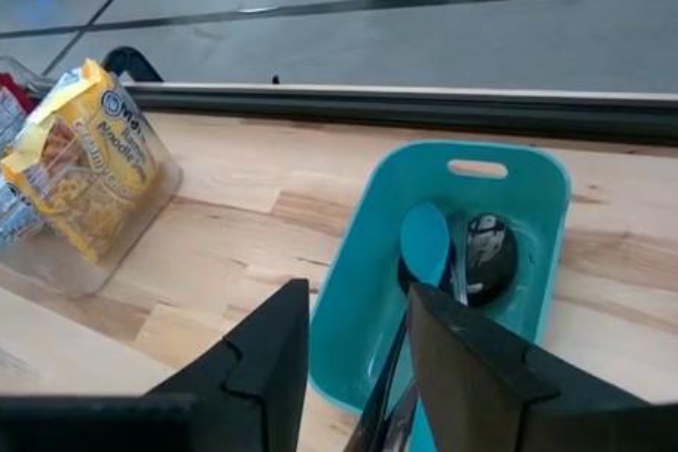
Which side of the image is free of the teal bin at pixel 475,177, right or left?
=> left
In a left-to-right scan of the image, is the teal bin at pixel 475,177 met before or after the midpoint?
=> after
